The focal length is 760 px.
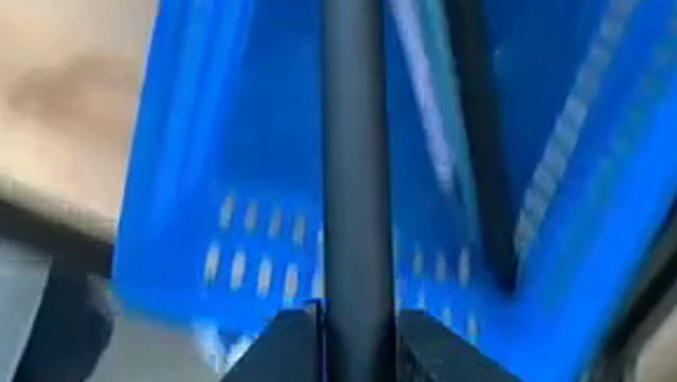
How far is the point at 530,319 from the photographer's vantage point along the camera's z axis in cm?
20.3

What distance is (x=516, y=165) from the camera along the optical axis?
221 mm

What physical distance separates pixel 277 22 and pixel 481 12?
5.4 centimetres

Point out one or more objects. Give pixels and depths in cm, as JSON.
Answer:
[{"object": "blue bin", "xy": [554, 50], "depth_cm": 21.0}, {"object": "thin dark stick", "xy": [343, 71], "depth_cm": 10.2}]

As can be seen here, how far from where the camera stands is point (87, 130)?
221mm

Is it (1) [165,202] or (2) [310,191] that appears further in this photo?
(2) [310,191]

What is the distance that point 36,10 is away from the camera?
8.12 inches

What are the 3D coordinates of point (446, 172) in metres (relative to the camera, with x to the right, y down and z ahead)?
(0.029, -0.005, 0.210)

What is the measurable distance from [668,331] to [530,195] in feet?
0.221

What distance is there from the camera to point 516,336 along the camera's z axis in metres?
0.205

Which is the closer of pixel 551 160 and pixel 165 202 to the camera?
pixel 165 202

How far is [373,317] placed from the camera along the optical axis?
9.6cm

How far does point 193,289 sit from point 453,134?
7.9 cm

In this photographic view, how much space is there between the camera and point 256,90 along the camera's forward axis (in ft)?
0.708

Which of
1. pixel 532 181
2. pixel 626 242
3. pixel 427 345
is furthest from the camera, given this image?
pixel 532 181

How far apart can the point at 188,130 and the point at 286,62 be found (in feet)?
0.127

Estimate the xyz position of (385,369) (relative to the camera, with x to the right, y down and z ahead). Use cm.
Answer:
(0.6, 2.3, 9.6)

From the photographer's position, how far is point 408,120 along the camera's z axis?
0.210 m
